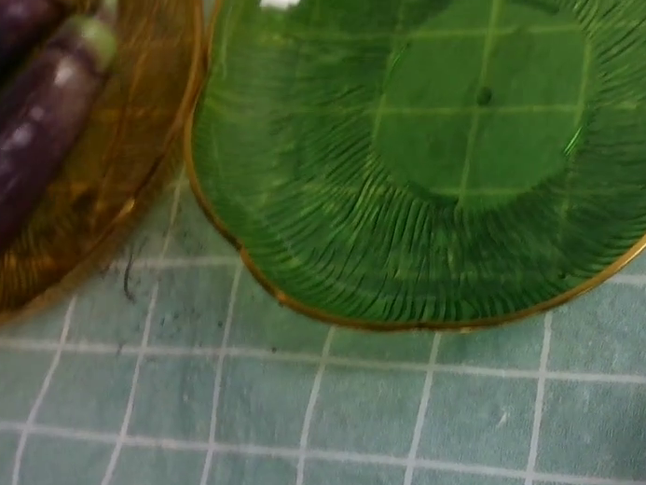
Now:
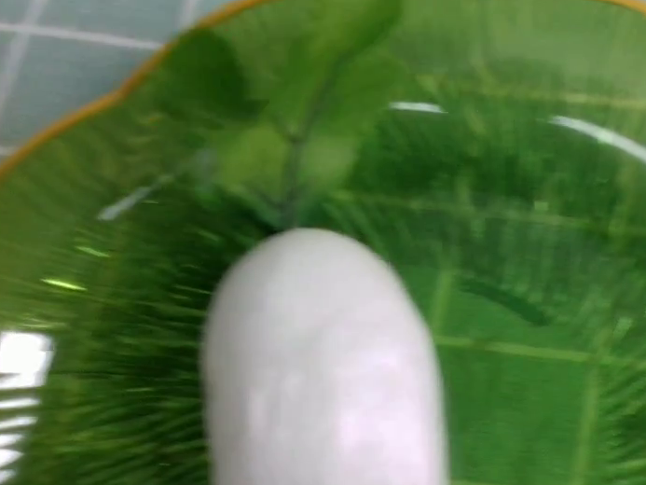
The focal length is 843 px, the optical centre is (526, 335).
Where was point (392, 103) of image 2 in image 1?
out of view
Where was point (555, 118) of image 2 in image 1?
out of view
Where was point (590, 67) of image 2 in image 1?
out of view
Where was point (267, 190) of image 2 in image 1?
out of view
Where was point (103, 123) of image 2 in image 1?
out of view
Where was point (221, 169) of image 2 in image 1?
out of view
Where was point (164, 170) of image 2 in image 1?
out of view
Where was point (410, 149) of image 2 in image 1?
out of view
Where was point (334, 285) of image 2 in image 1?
out of view
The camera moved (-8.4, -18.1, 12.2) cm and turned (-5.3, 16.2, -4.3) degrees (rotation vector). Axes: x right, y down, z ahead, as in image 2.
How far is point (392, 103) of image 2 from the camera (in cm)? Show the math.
Match in image 1: out of view, so can't triangulate
Estimated depth ≈ 21.5 cm
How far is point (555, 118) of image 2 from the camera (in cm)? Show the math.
Match in image 1: out of view, so can't triangulate
Estimated depth ≈ 22.6 cm
